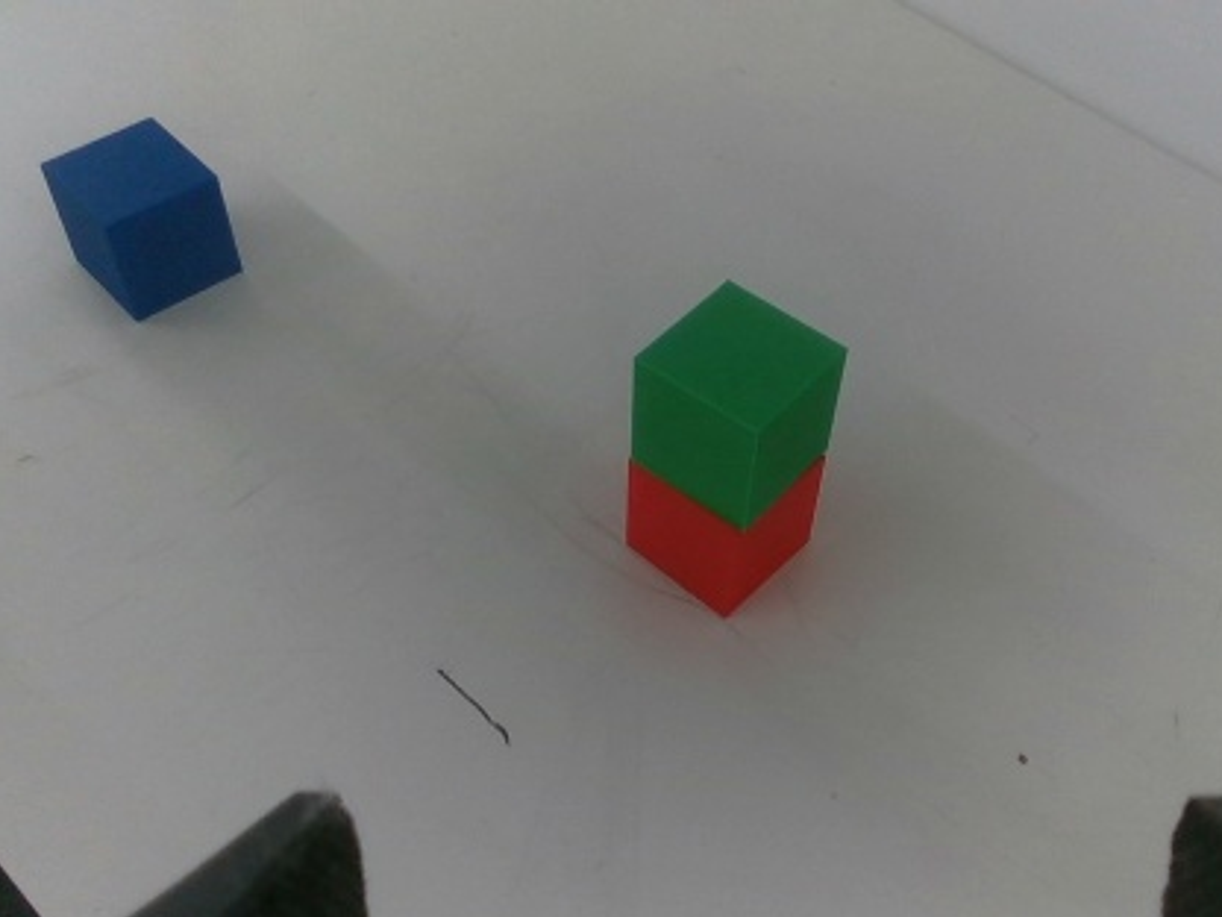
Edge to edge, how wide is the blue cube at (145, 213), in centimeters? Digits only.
6.6
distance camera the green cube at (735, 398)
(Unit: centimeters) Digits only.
40.8
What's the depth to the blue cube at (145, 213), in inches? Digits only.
20.5
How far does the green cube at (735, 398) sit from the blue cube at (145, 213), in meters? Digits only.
0.267
